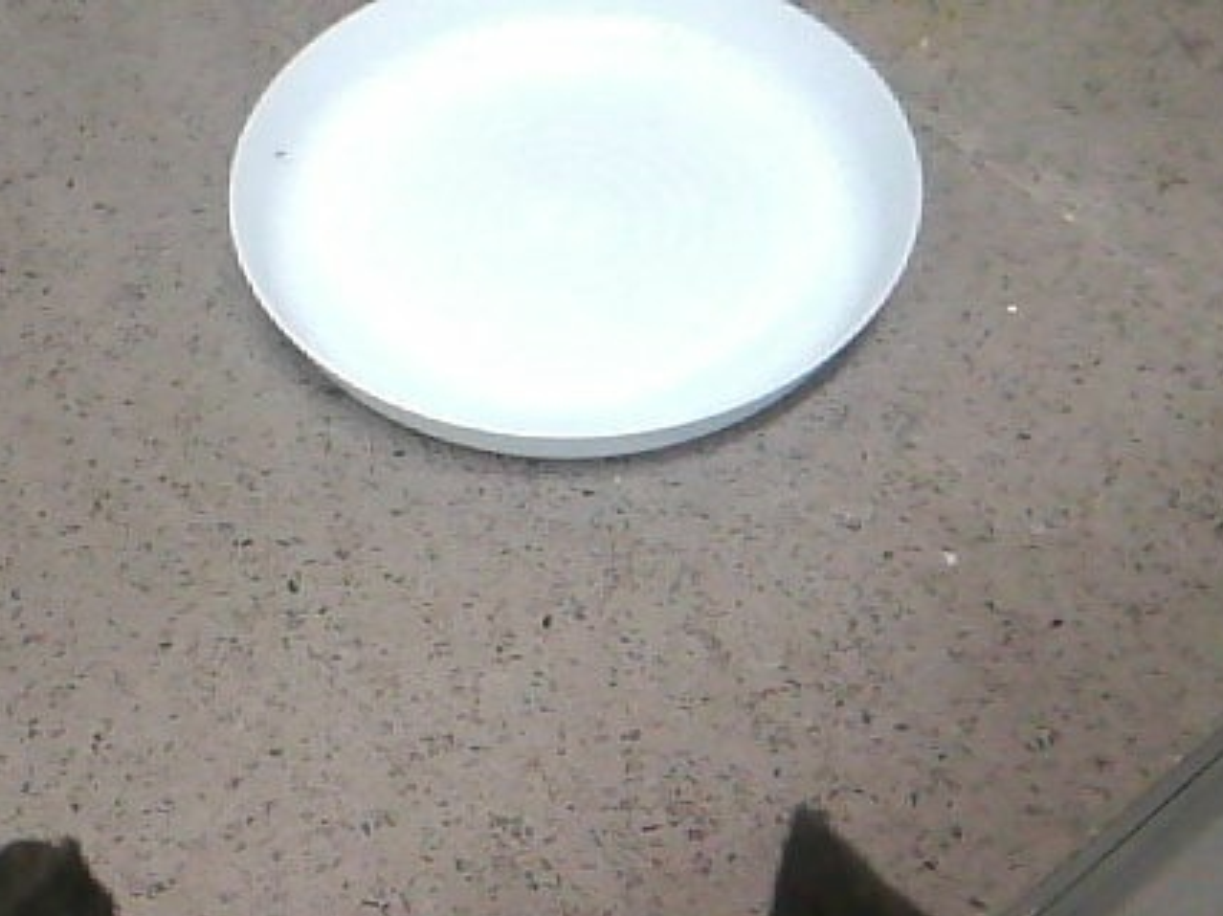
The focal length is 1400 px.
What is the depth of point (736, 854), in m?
0.296
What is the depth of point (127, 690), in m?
0.325
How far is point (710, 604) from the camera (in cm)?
32.8
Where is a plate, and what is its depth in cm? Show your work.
Location: (558, 228)
Opposite edges: (233, 229), (914, 229)
Size in the image = 914 - 233 = 681 px
Actual size ≈ 17.8 cm
Distance = focal length * actual size / size in the image = 1400 * 17.8 / 681 = 36.6 cm
